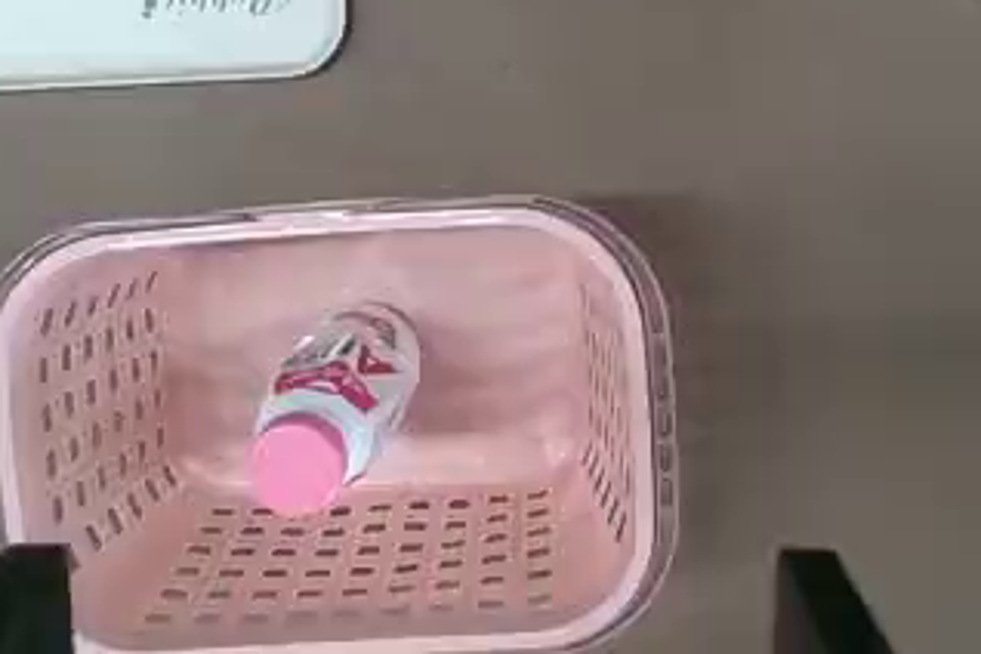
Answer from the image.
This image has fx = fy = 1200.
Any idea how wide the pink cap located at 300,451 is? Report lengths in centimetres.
Approx. 3.8 cm.
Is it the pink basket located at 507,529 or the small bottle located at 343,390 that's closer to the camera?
The small bottle.
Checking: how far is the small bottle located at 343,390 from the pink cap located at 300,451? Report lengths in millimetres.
Approx. 47 mm.
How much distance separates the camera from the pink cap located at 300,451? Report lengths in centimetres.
Approx. 47.8 cm.
